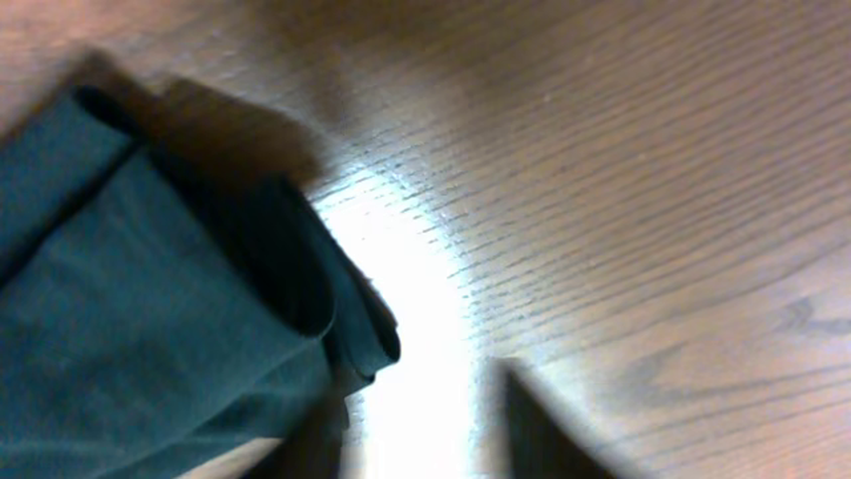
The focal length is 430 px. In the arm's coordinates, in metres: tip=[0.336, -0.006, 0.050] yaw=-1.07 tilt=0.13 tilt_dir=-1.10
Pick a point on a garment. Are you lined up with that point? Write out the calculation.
Garment: pixel (190, 306)
Going straight down, the gripper lands at: (398, 263)
Error right in the picture ≈ -0.057 m
Error up in the picture ≈ 0.007 m (as if seen from straight overhead; perspective puts the point's pixel below the landing spot)
Picture right, in the arm's axes = (cos(yaw), sin(yaw)) = (cos(-1.07), sin(-1.07)) = (0.480, -0.877)
Picture up, in the arm's axes = (-sin(yaw), cos(yaw)) = (0.877, 0.480)
Move = error right · picture right + error up · picture up = -0.057 · (0.480, -0.877) + 0.007 · (0.877, 0.480) = (-0.021, 0.053) m
New position = tip + move = (0.336, -0.006) + (-0.021, 0.053) = (0.315, 0.047) m
Distance to move = √((-0.021)² + 0.053²) = 0.057 m
Lined up (within 0.02 m)? 0.057 ≥ 0.02, so no
